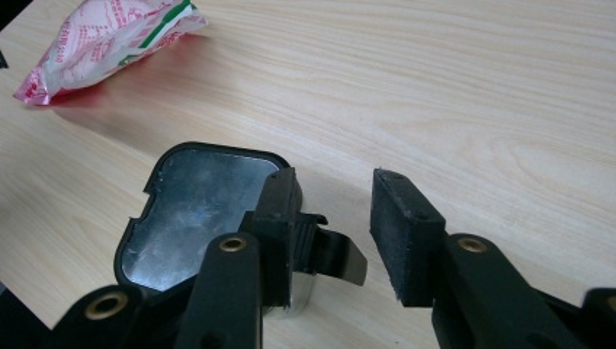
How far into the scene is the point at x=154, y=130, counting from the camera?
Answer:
28.4 cm
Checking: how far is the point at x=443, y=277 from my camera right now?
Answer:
6.6 cm
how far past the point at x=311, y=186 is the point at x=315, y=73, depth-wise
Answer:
4.2 cm
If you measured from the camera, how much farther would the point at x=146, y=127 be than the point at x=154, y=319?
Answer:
22.5 cm
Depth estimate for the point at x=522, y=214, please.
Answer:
19.2 cm
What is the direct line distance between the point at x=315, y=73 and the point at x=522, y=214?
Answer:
18.4 cm
